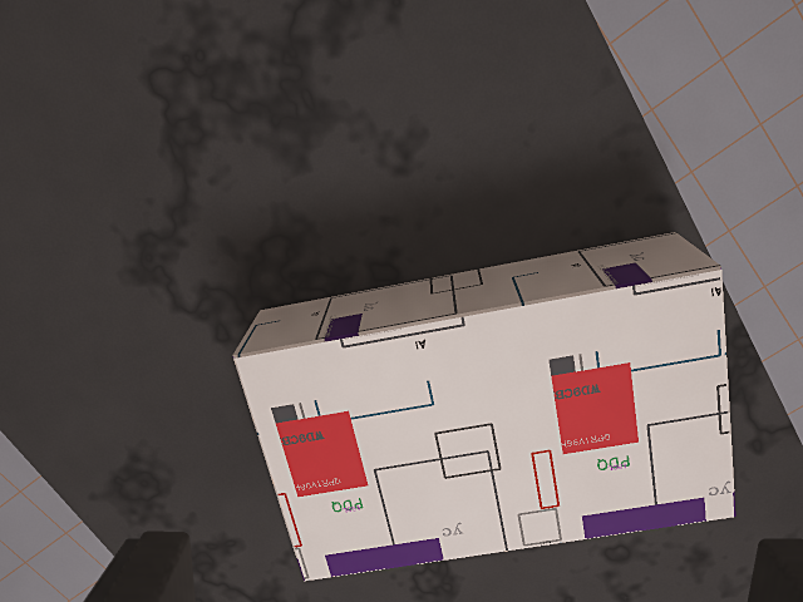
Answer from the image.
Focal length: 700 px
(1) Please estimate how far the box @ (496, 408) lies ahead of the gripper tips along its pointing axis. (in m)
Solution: 0.116m
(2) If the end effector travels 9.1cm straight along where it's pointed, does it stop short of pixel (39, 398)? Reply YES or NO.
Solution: YES
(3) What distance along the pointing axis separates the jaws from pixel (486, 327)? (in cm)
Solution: 11.5cm
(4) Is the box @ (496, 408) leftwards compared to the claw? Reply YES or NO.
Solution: NO
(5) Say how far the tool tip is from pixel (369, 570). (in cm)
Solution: 15.1cm
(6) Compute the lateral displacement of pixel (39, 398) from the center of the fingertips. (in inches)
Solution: Left: 5.7in
